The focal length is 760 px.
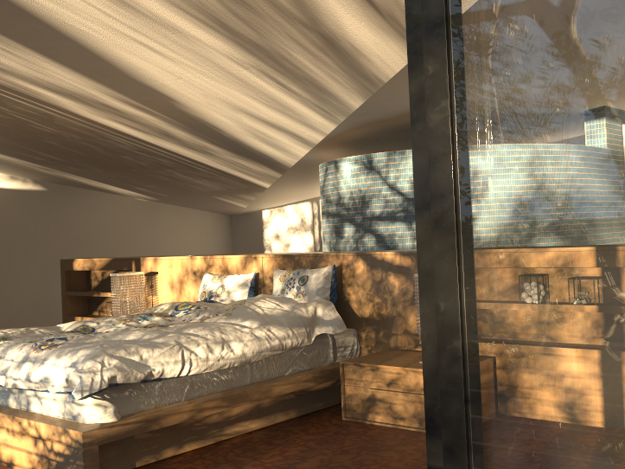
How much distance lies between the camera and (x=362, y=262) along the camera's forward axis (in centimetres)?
514

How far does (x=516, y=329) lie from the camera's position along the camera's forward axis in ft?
3.95

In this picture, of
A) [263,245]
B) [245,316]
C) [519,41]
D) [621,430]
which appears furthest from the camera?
[263,245]

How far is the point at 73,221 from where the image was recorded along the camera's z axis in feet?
32.3

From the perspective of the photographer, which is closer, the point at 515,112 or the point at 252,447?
the point at 515,112

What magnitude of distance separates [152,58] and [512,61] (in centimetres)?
384

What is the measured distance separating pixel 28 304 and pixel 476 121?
9.00 meters

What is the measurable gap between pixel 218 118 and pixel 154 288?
167 cm

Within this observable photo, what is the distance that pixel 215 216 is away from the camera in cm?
1152

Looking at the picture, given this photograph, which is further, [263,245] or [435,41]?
[263,245]

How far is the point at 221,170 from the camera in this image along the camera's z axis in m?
8.18

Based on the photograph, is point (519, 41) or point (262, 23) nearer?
point (519, 41)

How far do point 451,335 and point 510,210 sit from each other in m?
0.24

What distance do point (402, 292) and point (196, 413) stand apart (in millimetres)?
1569

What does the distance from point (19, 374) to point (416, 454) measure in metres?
2.06

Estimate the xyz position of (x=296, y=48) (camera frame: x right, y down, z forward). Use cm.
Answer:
(-9, -106, 436)

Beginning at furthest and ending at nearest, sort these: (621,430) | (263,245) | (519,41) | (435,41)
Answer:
(263,245) > (435,41) > (519,41) > (621,430)

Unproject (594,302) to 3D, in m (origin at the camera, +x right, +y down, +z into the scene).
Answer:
(0.42, 0.10, 1.11)

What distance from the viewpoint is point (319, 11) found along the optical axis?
3.81 meters

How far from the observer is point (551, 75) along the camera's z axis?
1146 mm

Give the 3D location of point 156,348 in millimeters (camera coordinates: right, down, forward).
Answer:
(-798, 585, 4036)

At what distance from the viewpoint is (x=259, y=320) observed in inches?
183

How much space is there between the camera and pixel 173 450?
4032 mm
